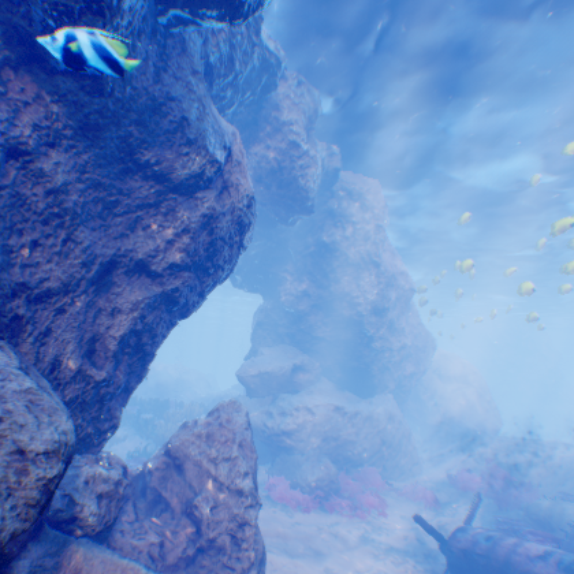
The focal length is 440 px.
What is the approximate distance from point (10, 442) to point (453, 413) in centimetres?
2689

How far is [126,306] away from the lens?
6.53 metres

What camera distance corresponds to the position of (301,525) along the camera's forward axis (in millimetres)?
12876

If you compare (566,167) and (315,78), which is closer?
(315,78)

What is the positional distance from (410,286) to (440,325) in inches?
1911

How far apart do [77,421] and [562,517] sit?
13.7 meters

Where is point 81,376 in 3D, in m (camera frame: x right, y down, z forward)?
(-2.91, 1.27, 5.76)

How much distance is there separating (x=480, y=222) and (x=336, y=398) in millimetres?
12752

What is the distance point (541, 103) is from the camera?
1467cm

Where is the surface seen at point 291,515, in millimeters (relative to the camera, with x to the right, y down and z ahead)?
(140, 7375, 13365)

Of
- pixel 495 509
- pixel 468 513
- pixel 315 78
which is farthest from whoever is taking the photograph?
pixel 495 509

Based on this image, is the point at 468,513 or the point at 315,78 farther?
the point at 315,78

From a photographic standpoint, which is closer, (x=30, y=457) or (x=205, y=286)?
(x=30, y=457)

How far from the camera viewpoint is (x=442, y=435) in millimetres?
26915

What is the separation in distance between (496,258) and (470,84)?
19.5 metres

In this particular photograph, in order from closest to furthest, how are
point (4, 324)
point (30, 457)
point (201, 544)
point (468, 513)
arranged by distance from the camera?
point (30, 457) → point (4, 324) → point (201, 544) → point (468, 513)

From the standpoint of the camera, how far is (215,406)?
29.8ft

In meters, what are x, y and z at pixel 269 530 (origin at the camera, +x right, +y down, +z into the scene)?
(-0.50, 7.06, 11.89)

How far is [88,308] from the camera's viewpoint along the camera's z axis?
602 cm

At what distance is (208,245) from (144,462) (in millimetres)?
4752

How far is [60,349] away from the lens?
5448 millimetres

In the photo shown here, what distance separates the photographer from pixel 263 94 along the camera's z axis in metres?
12.1

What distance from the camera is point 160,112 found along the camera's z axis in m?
6.56
